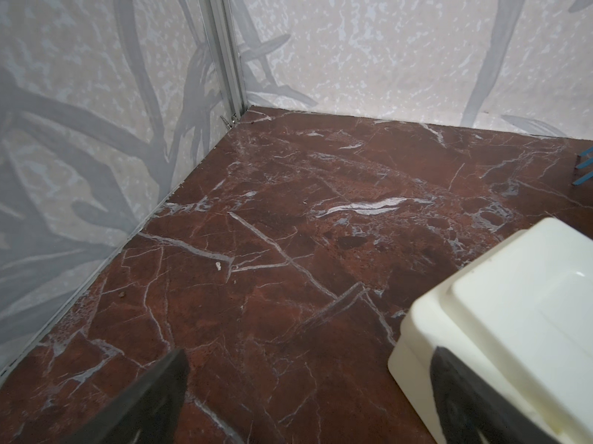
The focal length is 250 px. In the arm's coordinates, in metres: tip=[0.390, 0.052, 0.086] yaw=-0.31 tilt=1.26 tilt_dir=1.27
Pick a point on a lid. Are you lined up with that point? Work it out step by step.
Lid: pixel (559, 310)
Where the gripper would land if lowered vertically: (311, 409)
Error right in the image ≈ 0.098 m
Error up in the image ≈ 0.013 m
Image right, in the arm's axes = (cos(yaw), sin(yaw)) = (cos(-0.31), sin(-0.31)) = (0.952, -0.305)
Image up, in the arm's axes = (-sin(yaw), cos(yaw)) = (0.305, 0.952)
Move = error right * image right + error up * image up = 0.098 * (0.952, -0.305) + 0.013 * (0.305, 0.952) = (0.097, -0.018) m
New position = tip + move = (0.390, 0.052) + (0.097, -0.018) = (0.487, 0.034) m
Length of the move = sqrt(0.097^2 + (-0.018)^2) = 0.099 m
Lined up (within 0.02 m)? 0.099 >= 0.02, so no
